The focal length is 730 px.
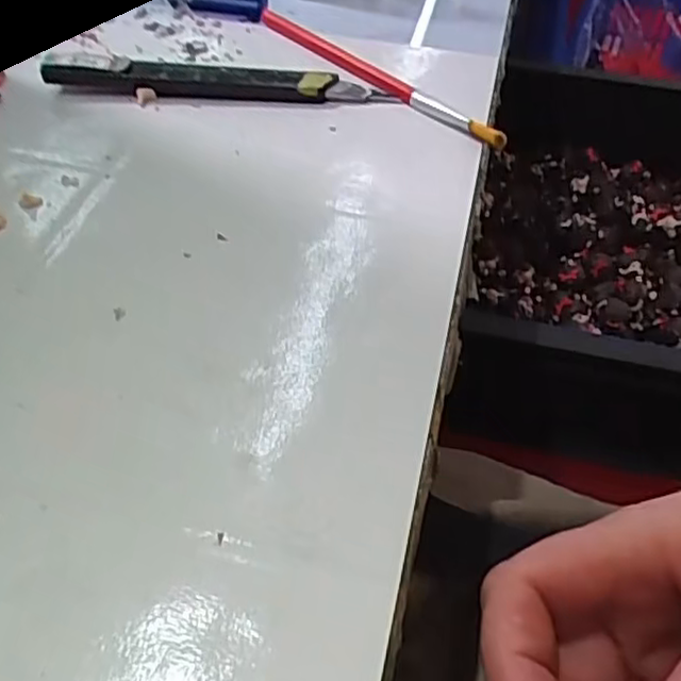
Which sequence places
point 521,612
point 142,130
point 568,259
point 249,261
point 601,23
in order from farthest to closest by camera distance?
point 601,23 → point 568,259 → point 142,130 → point 249,261 → point 521,612

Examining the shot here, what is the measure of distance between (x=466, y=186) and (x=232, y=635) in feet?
0.59

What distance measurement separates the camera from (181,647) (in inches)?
6.07

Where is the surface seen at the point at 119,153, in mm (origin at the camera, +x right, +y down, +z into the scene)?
(-83, -70, 274)

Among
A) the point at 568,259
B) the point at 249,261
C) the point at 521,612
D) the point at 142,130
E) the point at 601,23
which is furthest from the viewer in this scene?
the point at 601,23

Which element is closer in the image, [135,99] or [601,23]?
[135,99]

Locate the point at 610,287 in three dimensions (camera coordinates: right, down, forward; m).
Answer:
(0.220, -0.043, 0.596)

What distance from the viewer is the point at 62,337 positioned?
26.5 centimetres

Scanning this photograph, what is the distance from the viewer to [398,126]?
0.30 metres

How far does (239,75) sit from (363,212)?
9.2 centimetres

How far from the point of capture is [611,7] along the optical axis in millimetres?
1149

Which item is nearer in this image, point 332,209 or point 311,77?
point 332,209

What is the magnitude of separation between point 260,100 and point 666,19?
120.8cm

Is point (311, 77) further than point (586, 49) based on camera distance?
No

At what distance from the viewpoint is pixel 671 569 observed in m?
0.18

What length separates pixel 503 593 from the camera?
0.18 metres

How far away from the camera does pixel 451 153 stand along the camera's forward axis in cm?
28.6

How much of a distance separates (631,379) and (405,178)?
0.897 feet

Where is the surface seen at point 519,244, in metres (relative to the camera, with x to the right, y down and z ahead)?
(0.164, -0.088, 0.667)

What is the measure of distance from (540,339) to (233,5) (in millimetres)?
268

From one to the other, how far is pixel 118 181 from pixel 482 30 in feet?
0.68

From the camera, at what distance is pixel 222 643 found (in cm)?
15.5

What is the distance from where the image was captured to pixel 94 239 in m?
0.25
